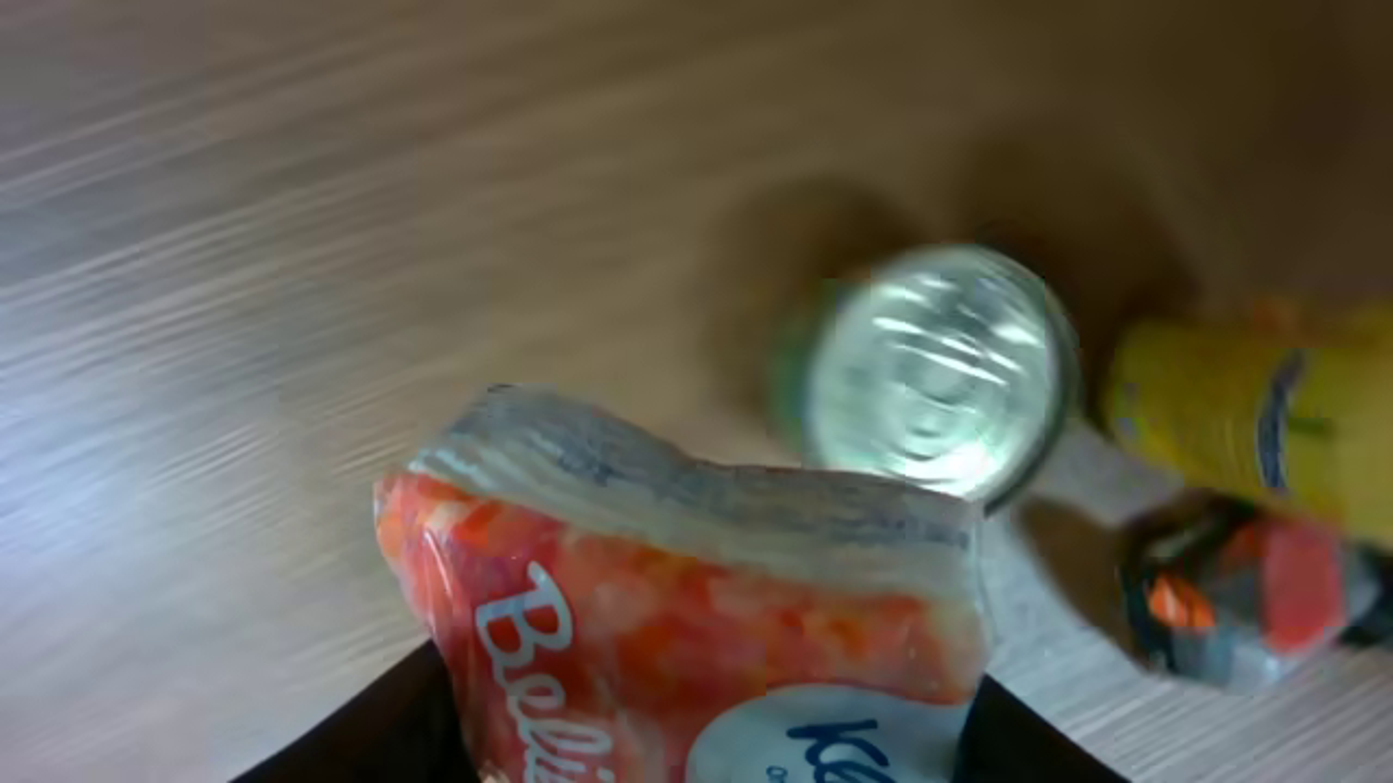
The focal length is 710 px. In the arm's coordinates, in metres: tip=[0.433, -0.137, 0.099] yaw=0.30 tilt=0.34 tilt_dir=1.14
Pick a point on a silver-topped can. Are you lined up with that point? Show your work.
Silver-topped can: at (937, 375)
Going straight down, the gripper lands at: (602, 441)
Error right in the image ≈ 0.085 m
Error up in the image ≈ 0.022 m
Image right, in the arm's axes = (cos(yaw), sin(yaw)) = (cos(0.30), sin(0.30)) = (0.955, 0.296)
Image up, in the arm's axes = (-sin(yaw), cos(yaw)) = (-0.296, 0.955)
Move = error right × image right + error up × image up = 0.085 × (0.955, 0.296) + 0.022 × (-0.296, 0.955) = (0.075, 0.046) m
Goal = tip + move = (0.433, -0.137) + (0.075, 0.046) = (0.508, -0.091) m
Length of the move = √(0.075² + 0.046²) = 0.088 m
Lined up (within 0.02 m)? 0.088 ≥ 0.02, so no
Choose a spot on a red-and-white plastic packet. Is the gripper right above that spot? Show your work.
Red-and-white plastic packet: at (697, 610)
Going straight down, the gripper lands at: (602, 441)
Error right in the image ≈ -0.004 m
Error up in the image ≈ 0.020 m, ignoring height (the point only appears below the landing spot because of the viewpoint)
Image right, in the arm's axes = (cos(yaw), sin(yaw)) = (cos(0.30), sin(0.30)) = (0.955, 0.296)
Image up, in the arm's axes = (-sin(yaw), cos(yaw)) = (-0.296, 0.955)
Move = error right × image right + error up × image up = -0.004 × (0.955, 0.296) + 0.020 × (-0.296, 0.955) = (-0.010, 0.018) m
Goal = tip + move = (0.433, -0.137) + (-0.010, 0.018) = (0.423, -0.119) m
Length of the move = √((-0.010)² + 0.018²) = 0.021 m
Lined up (within 0.02 m)? 0.021 ≥ 0.02, so no
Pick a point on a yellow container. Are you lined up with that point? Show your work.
Yellow container: at (1261, 414)
Going straight down, the gripper lands at: (602, 441)
Error right in the image ≈ 0.155 m
Error up in the image ≈ 0.015 m
Image right, in the arm's axes = (cos(yaw), sin(yaw)) = (cos(0.30), sin(0.30)) = (0.955, 0.296)
Image up, in the arm's axes = (-sin(yaw), cos(yaw)) = (-0.296, 0.955)
Move = error right × image right + error up × image up = 0.155 × (0.955, 0.296) + 0.015 × (-0.296, 0.955) = (0.144, 0.060) m
Goal = tip + move = (0.433, -0.137) + (0.144, 0.060) = (0.577, -0.077) m
Length of the move = √(0.144² + 0.060²) = 0.156 m
Lined up (within 0.02 m)? 0.156 ≥ 0.02, so no
